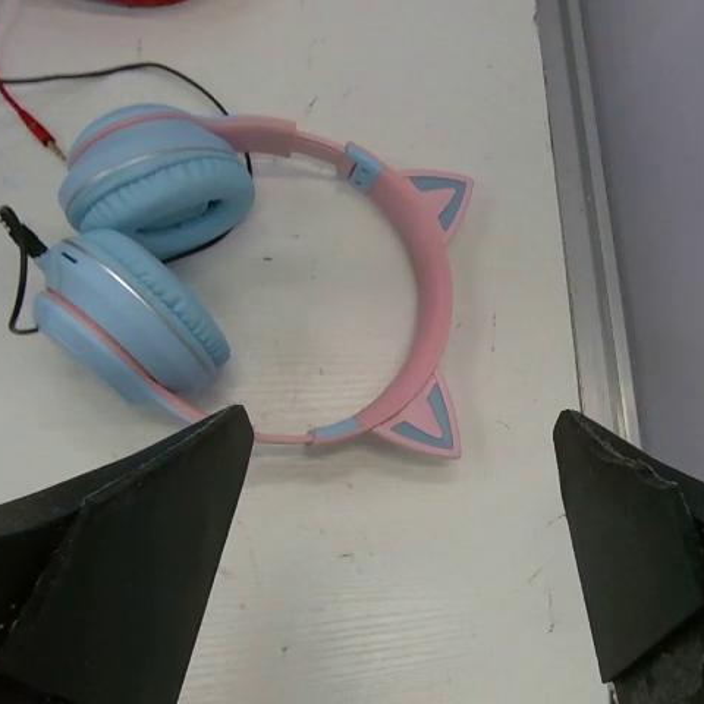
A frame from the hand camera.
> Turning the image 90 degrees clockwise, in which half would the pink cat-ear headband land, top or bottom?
top
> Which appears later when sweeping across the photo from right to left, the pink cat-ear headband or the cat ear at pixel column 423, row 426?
the pink cat-ear headband
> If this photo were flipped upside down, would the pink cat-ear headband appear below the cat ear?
yes
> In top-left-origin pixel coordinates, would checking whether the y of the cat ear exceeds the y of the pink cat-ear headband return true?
yes
